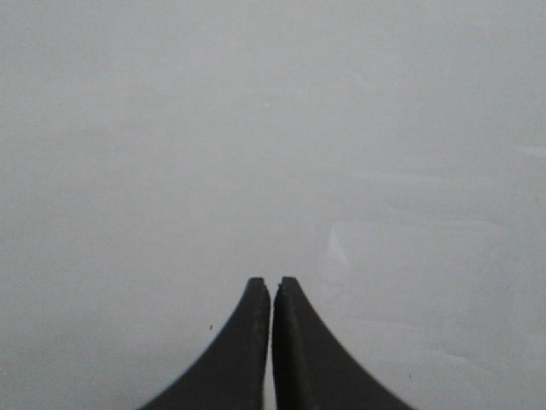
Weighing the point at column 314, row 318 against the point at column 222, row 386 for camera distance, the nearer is the point at column 222, row 386.
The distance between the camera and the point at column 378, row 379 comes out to 9.2 inches.
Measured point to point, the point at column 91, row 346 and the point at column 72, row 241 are 2.3 inches apart.
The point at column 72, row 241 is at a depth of 9.5 inches.
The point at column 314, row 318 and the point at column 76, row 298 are 7.6 inches apart.
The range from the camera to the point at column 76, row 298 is 9.4 inches.
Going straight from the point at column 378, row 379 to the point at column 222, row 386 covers 7.6 inches.
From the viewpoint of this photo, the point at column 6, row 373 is 9.0 inches away.
